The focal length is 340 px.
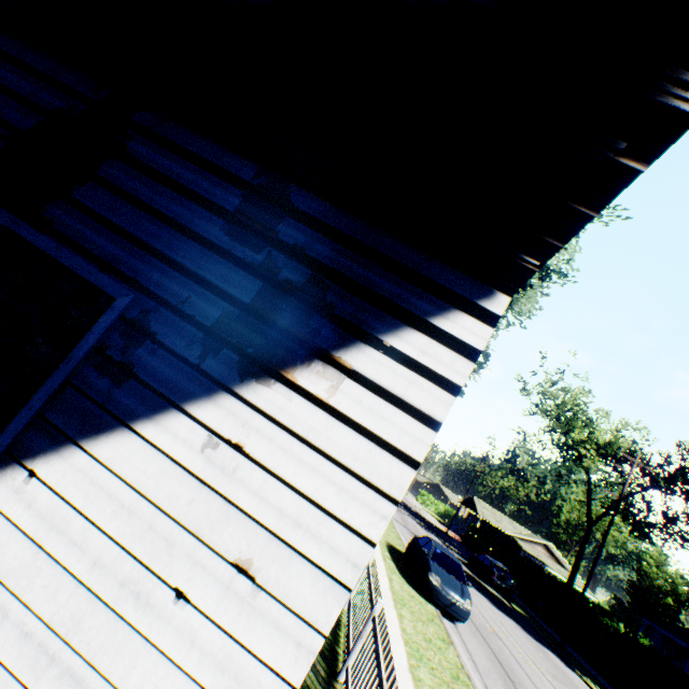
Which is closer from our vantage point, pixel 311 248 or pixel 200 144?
pixel 311 248

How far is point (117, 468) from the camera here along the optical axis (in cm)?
188

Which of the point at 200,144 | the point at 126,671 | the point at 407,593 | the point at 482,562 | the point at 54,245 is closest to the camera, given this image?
the point at 126,671

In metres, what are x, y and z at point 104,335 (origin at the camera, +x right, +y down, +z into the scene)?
(-1.46, -0.06, 2.10)

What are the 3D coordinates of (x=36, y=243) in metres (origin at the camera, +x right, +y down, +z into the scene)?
(-2.03, -0.66, 2.27)

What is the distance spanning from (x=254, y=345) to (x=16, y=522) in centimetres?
154

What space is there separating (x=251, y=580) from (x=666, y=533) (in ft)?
128

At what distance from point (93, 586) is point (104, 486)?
47cm

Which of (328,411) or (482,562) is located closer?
(328,411)

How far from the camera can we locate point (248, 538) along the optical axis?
1.77 meters

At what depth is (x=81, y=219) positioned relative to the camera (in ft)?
7.64

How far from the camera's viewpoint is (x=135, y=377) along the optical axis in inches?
79.5

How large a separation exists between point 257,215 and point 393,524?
993 inches

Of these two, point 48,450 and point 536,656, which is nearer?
point 48,450

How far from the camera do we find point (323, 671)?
5512 millimetres

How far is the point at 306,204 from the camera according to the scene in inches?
91.1

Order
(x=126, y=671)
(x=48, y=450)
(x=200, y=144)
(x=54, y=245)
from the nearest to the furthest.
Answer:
(x=126, y=671) < (x=48, y=450) < (x=54, y=245) < (x=200, y=144)

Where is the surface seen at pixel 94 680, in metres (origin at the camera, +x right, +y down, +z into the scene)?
(-1.18, 1.58, 1.62)

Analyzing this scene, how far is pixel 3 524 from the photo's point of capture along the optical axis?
1.82 m

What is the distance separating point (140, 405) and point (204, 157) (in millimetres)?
1746

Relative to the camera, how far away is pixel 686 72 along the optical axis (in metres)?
0.90

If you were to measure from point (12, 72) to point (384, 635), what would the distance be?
7.45 metres

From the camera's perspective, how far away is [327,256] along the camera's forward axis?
2201mm
